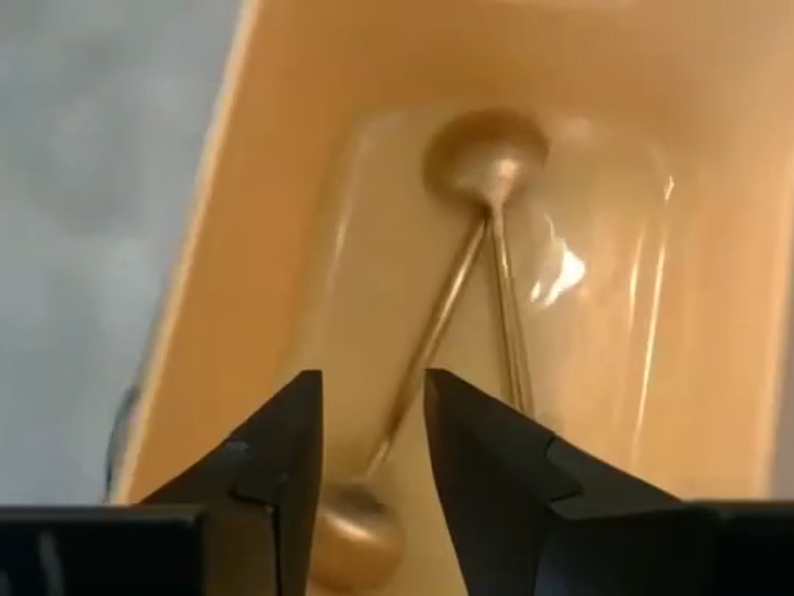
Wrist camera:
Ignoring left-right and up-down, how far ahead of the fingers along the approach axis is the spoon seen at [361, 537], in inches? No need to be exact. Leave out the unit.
1
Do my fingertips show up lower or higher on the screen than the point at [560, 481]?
higher
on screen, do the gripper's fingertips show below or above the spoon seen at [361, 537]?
above
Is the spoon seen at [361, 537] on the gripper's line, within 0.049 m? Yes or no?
no
